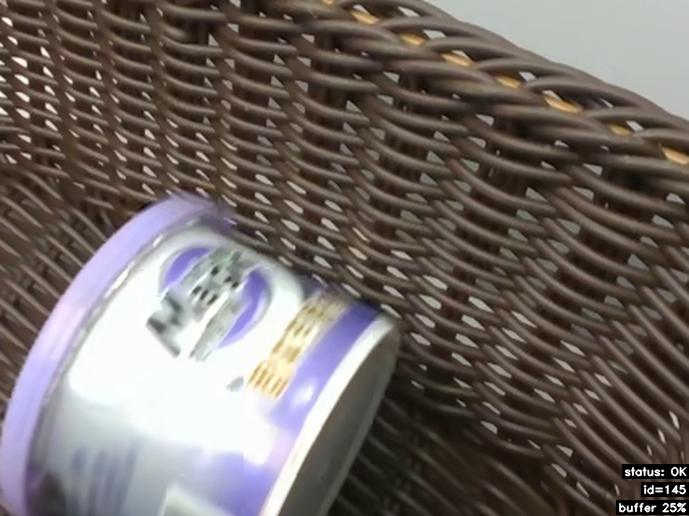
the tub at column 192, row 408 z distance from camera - 7.9 inches
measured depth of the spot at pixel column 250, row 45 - 9.5 inches
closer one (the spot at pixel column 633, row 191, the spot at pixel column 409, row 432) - the spot at pixel column 633, row 191
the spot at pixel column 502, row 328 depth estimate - 10.0 inches
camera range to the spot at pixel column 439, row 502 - 10.9 inches
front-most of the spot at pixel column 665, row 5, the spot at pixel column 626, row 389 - the spot at pixel column 626, row 389
